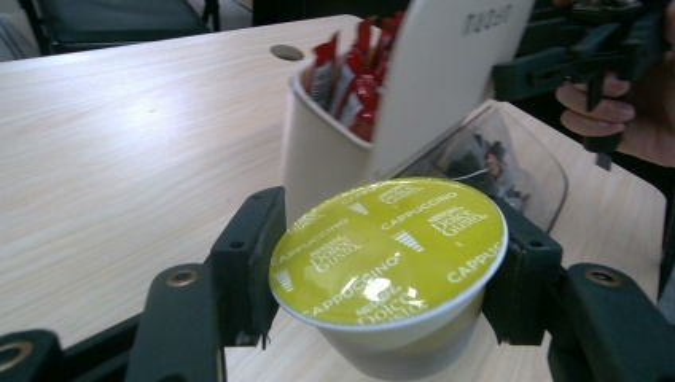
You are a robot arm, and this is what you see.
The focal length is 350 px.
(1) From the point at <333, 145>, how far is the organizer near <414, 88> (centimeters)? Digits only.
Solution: 4.7
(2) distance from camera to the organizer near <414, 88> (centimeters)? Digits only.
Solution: 14.8
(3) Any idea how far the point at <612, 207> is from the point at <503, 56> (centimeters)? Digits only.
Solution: 31.9
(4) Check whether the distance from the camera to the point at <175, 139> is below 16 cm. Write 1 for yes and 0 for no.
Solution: 0
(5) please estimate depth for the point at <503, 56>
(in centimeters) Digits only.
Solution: 22.4
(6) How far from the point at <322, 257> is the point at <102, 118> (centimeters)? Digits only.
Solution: 34.1
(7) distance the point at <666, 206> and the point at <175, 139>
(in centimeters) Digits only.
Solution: 62.3
